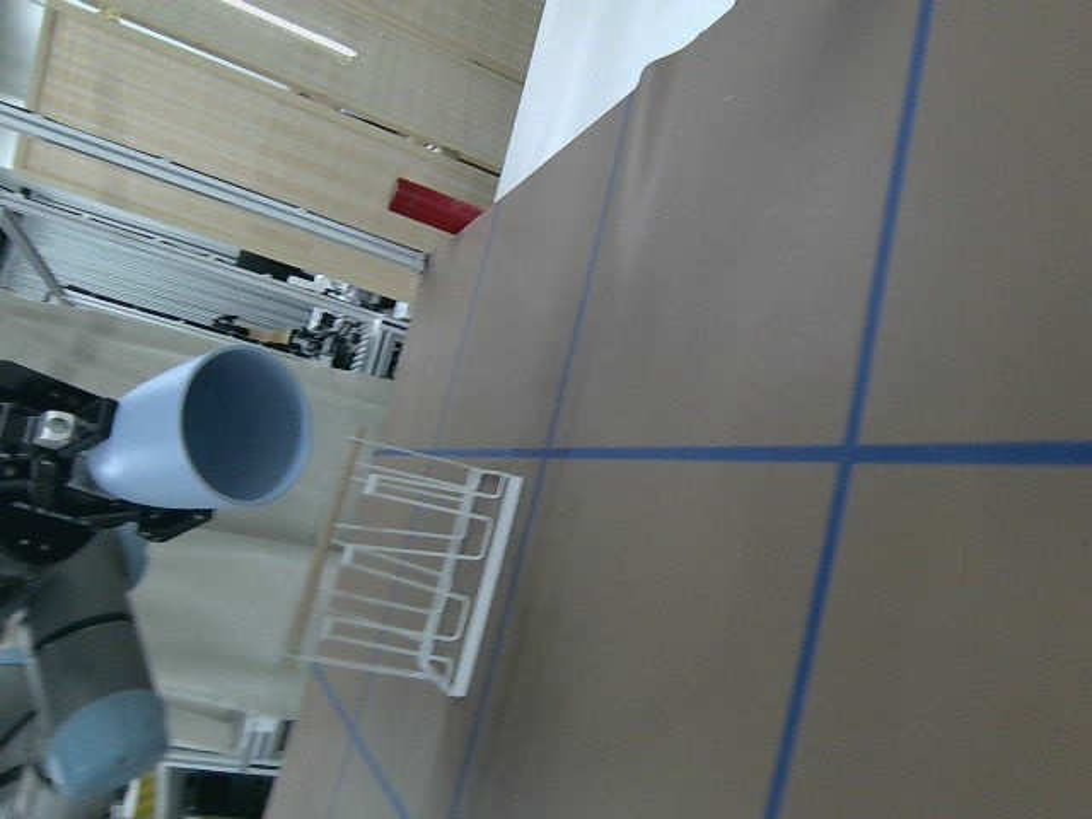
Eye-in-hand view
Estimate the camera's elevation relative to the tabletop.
The camera is at 31.9 centimetres.
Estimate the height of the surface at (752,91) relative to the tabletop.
It's 0.0 centimetres up.
